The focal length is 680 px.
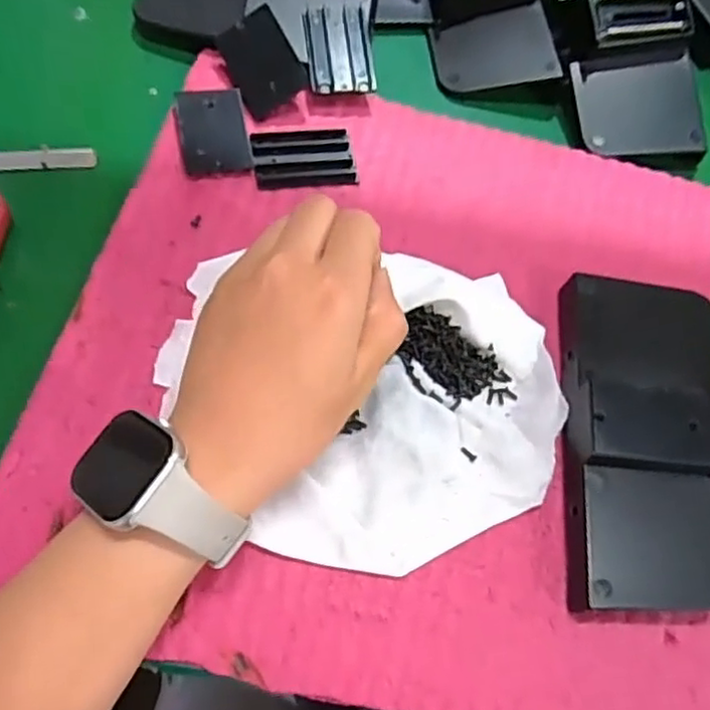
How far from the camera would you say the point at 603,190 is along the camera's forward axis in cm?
40.8

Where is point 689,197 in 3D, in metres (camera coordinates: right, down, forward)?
(0.190, -0.085, 0.410)

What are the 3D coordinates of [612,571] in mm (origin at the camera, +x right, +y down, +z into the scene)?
(111, 95, 283)

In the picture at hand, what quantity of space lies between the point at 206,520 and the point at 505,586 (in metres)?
0.138

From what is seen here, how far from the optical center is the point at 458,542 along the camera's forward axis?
29.3cm

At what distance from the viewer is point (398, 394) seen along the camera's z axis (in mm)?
324

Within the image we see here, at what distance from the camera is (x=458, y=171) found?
402 millimetres

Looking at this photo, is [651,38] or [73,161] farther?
[651,38]

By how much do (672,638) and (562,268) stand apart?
19.6cm

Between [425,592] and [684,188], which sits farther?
[684,188]

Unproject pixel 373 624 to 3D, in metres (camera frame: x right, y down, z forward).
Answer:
(0.008, 0.116, 0.276)

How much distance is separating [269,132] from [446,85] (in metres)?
0.116

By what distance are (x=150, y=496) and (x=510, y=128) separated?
310mm

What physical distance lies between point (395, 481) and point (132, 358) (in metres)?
0.137

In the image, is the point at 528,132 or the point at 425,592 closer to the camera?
the point at 425,592

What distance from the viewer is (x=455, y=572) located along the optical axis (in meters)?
0.291

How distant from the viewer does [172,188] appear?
0.369 meters

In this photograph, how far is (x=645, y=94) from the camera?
1.404 feet

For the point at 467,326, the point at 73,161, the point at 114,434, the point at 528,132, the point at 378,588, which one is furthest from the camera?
the point at 528,132

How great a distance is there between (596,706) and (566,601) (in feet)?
0.146

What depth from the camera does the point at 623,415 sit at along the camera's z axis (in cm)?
30.7

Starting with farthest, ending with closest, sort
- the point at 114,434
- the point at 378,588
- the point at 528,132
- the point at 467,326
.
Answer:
the point at 528,132, the point at 467,326, the point at 378,588, the point at 114,434

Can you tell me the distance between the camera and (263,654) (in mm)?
266
